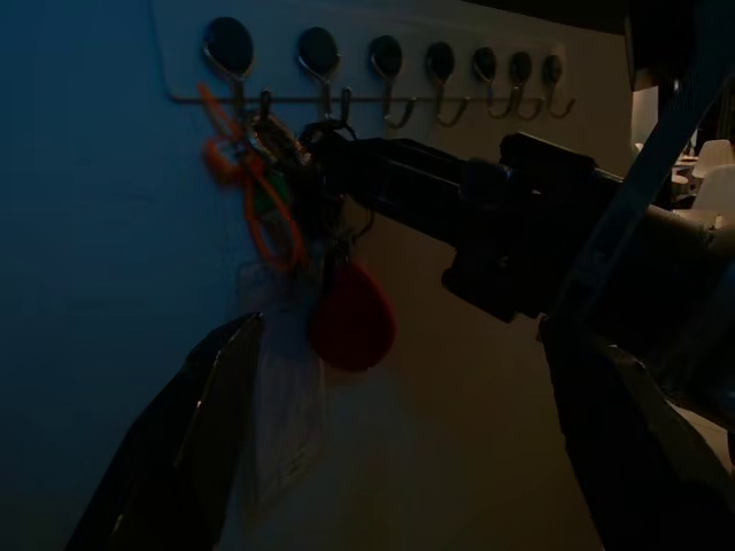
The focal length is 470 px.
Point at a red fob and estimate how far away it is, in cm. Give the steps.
Position in the image: (350, 316)
Edge pixels: (329, 364), (379, 286)
Span in the image = √((379 − 329)² + (364 − 286)²) = 93 px
Real span ≈ 4.0 cm
Distance = focal length × real span / span in the image = 470 × 4.0 / 93 = 20.2 cm
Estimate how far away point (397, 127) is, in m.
0.21
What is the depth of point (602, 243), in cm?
11.3
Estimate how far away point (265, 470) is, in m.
0.19
